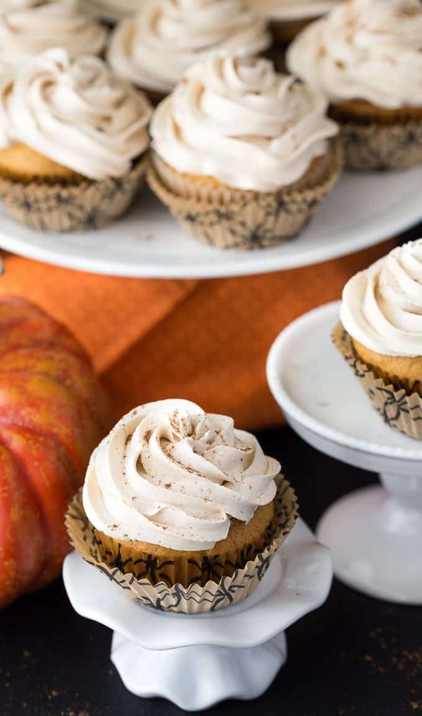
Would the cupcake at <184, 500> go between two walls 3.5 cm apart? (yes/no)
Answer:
no
